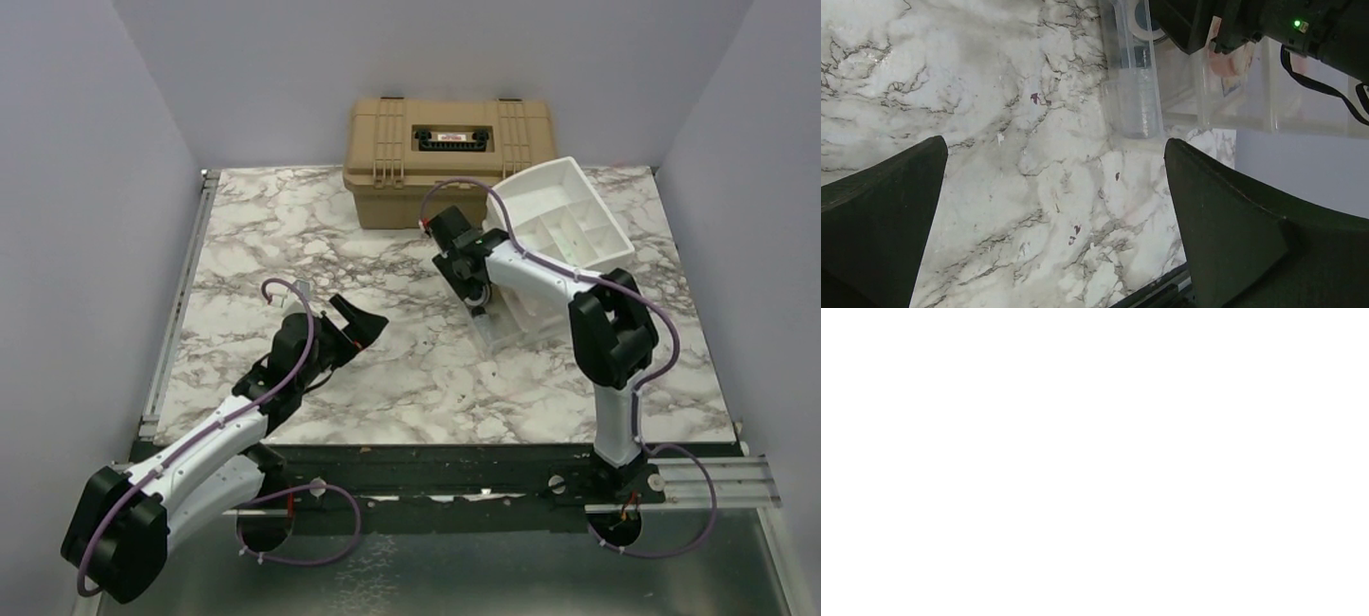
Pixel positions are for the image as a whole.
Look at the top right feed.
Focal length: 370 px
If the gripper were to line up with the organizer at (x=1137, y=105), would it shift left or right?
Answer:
right
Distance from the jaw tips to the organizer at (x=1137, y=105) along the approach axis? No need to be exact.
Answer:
0.15 metres
